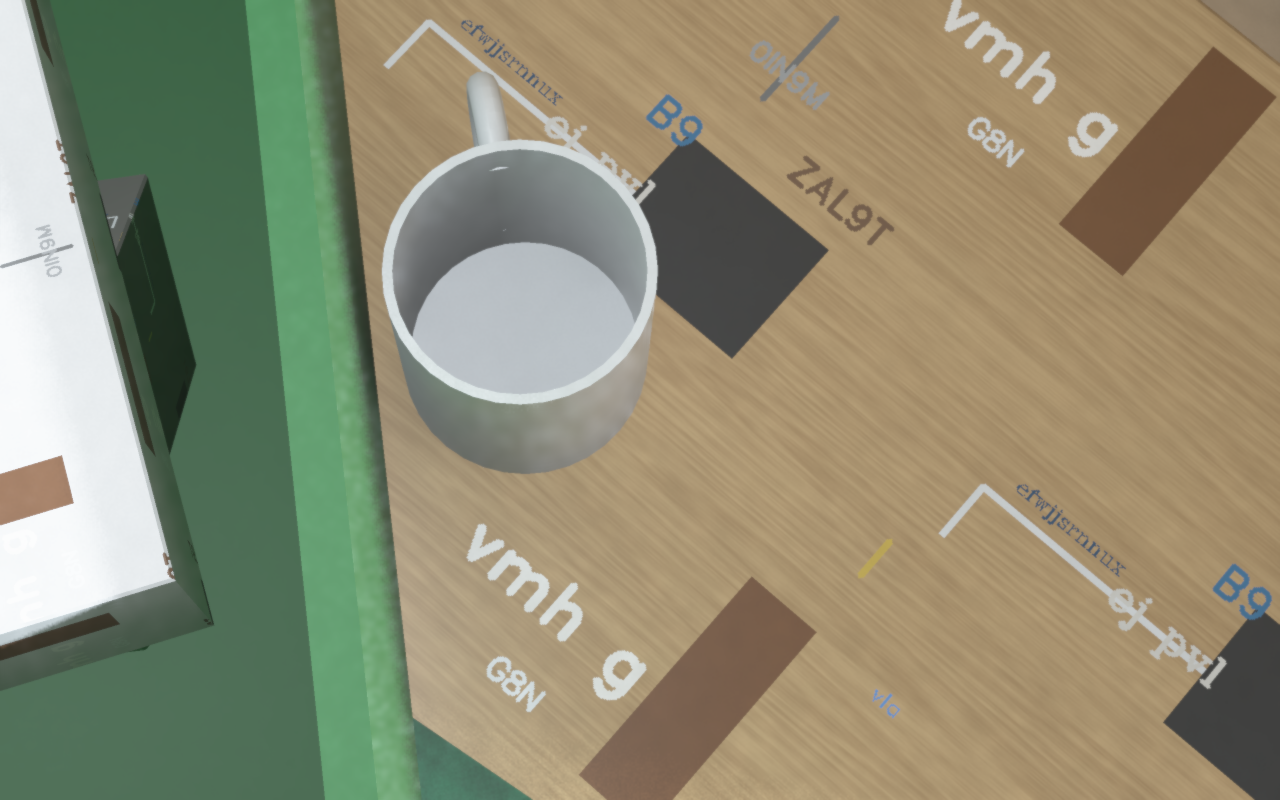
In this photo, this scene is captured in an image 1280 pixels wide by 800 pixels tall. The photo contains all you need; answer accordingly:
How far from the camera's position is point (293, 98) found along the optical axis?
638mm

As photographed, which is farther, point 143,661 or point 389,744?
point 143,661

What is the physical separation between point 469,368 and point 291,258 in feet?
0.729

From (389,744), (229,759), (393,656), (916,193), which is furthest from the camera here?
(916,193)

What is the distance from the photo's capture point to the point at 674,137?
0.872m

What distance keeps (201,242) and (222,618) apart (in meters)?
0.126

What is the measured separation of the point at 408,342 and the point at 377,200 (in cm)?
12.6

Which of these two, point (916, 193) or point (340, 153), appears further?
point (916, 193)

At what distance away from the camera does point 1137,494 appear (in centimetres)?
84.8

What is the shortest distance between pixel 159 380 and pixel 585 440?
0.142 meters

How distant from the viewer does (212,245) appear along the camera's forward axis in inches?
33.63

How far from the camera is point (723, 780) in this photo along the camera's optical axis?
822 mm

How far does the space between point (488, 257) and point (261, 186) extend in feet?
0.262

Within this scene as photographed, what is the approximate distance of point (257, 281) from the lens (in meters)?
0.852

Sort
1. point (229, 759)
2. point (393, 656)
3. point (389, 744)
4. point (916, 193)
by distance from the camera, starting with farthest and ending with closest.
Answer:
point (916, 193), point (229, 759), point (393, 656), point (389, 744)

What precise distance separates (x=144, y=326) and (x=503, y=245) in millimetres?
154

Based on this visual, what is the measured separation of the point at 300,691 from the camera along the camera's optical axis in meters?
0.820

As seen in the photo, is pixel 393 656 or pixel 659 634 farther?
pixel 659 634

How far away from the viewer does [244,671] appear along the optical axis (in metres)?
0.821

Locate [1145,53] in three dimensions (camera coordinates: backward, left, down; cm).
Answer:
(-88.4, -17.4, -11.9)

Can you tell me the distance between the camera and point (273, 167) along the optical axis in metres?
0.634

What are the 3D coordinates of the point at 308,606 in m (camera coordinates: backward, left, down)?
(-0.609, 0.078, 0.049)

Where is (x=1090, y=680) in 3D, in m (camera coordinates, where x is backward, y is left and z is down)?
(-0.833, -0.146, 0.091)
